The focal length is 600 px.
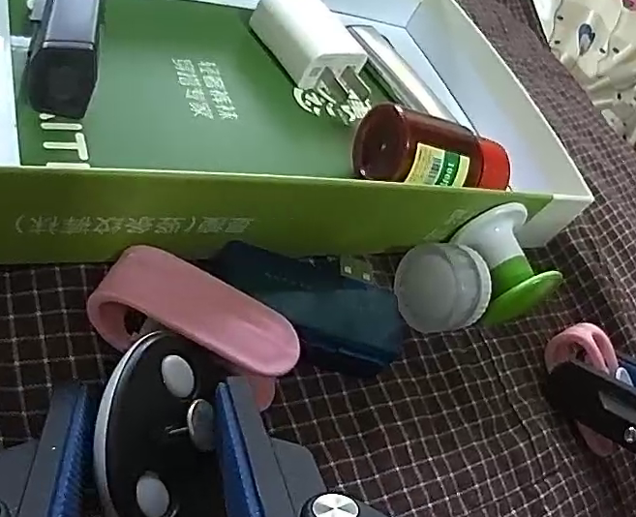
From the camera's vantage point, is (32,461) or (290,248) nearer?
(32,461)

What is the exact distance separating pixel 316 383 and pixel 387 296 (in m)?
0.033

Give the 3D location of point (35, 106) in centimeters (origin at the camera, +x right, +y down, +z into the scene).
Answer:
(-8.1, -4.5, 15.7)

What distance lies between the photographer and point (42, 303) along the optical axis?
12.9cm

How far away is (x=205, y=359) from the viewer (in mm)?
122

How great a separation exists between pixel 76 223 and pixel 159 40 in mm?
110

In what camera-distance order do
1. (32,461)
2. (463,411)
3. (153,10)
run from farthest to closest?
(153,10), (463,411), (32,461)

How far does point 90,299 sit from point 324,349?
6.1 centimetres

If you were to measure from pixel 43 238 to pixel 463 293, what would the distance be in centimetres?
11.7

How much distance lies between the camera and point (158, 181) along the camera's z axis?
12.3 cm

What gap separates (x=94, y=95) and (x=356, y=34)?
136mm

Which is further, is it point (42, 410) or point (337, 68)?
point (337, 68)

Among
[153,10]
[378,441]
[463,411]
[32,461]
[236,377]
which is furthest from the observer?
[153,10]

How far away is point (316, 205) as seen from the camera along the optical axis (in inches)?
6.06

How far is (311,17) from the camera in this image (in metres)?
0.228

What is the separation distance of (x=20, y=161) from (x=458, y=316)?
133 millimetres

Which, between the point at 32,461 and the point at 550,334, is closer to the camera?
the point at 32,461

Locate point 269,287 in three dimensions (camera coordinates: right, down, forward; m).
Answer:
(-0.012, 0.007, 0.151)

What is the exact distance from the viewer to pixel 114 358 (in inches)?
5.17

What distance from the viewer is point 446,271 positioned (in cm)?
17.5

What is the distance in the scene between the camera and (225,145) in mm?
189

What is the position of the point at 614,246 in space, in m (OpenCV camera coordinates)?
(0.158, -0.005, 0.286)

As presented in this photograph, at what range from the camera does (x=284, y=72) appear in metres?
0.231
